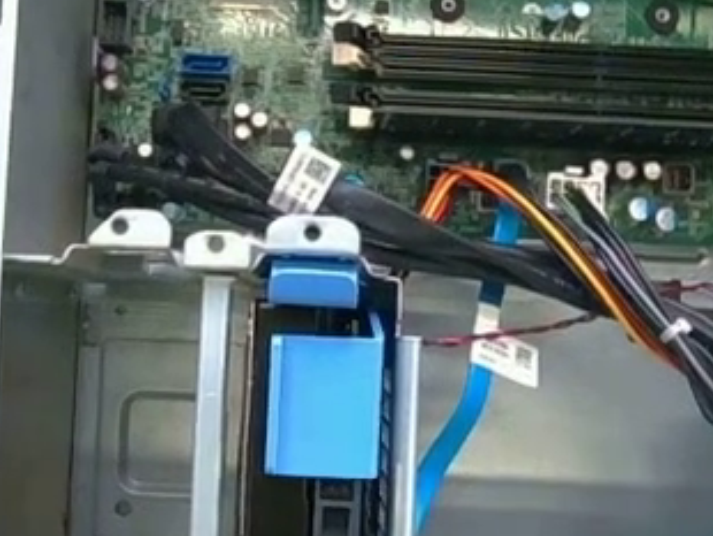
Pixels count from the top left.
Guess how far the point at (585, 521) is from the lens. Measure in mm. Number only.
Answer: 331
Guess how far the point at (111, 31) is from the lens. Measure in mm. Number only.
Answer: 305
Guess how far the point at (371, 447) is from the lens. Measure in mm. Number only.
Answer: 170
